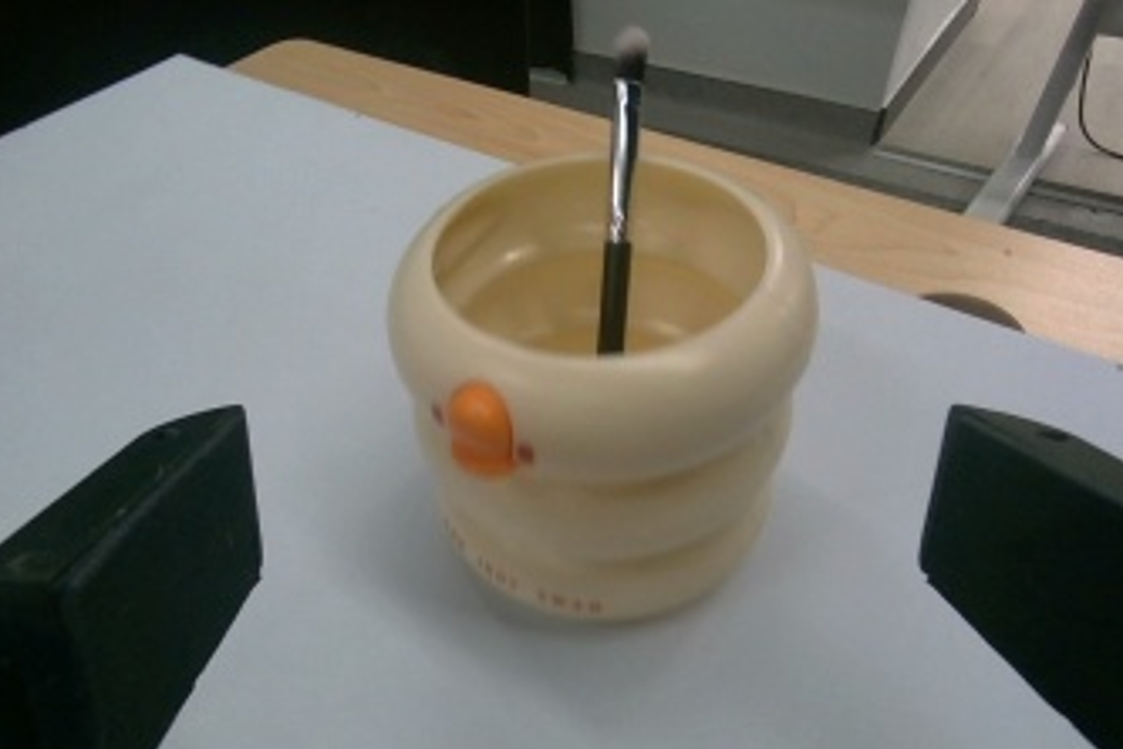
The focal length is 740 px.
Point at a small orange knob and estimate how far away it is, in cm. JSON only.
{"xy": [480, 426], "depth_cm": 14.9}
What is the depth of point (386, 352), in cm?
29.8
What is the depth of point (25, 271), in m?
0.363
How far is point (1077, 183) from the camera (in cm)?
142.0
